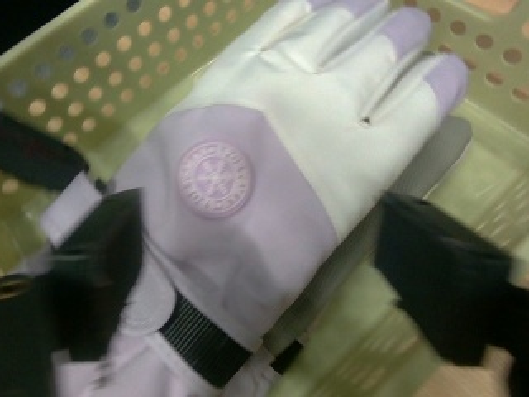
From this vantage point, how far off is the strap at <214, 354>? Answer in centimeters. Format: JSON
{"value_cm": 11.7}

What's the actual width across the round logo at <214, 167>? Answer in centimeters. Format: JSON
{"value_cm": 2.7}

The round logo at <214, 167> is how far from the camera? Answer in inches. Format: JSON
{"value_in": 5.4}

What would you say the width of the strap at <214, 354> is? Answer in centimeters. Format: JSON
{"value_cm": 1.4}

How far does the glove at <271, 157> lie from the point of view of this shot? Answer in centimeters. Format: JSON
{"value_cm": 14.2}

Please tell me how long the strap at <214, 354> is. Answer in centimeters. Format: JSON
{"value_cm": 2.8}

